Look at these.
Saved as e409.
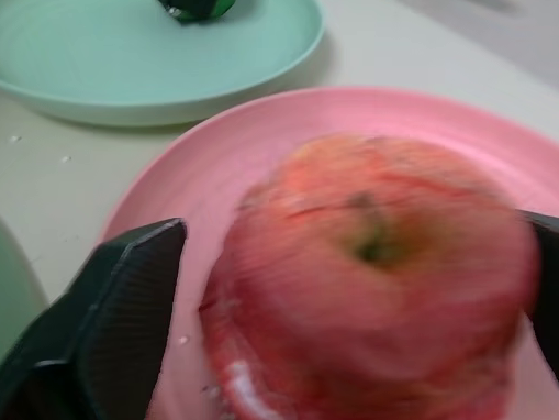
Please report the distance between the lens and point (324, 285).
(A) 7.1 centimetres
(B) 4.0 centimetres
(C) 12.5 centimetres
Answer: A
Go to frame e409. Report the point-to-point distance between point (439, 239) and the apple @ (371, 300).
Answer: 1.7 centimetres
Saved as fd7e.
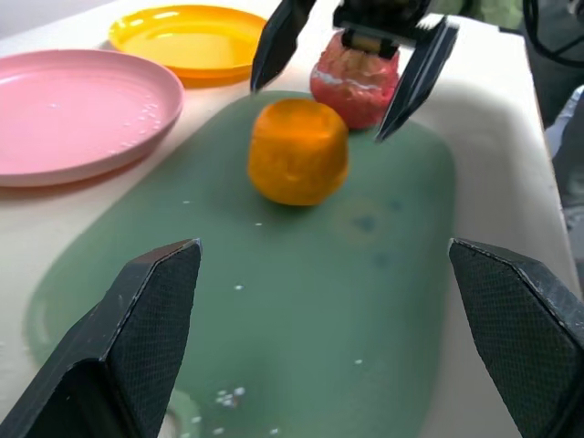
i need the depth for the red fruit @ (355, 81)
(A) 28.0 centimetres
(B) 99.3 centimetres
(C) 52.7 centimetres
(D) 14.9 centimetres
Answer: A
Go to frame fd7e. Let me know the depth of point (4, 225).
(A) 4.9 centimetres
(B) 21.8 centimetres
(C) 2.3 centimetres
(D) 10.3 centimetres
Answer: B
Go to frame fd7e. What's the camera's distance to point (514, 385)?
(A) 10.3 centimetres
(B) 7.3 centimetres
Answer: B
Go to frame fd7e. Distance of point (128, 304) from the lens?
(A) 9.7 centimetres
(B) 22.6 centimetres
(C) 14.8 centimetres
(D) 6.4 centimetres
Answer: D
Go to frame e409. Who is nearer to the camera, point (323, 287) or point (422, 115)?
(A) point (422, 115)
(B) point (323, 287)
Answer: B
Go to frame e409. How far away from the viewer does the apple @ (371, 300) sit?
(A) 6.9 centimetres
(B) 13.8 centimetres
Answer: A
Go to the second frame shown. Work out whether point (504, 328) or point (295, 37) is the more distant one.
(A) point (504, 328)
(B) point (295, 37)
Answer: B
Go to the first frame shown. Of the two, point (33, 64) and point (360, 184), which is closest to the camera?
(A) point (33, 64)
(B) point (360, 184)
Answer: B
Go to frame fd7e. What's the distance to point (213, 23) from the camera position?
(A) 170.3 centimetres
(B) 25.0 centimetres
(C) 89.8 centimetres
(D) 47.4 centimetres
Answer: D
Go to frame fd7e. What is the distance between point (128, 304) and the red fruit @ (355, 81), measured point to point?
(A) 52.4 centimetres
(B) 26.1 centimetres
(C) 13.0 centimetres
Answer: B
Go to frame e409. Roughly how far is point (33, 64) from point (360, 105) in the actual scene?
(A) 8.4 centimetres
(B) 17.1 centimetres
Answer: B
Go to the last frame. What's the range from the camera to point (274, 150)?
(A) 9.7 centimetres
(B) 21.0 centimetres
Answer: B
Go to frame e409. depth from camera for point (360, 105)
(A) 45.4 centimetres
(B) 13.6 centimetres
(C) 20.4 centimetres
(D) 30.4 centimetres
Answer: C
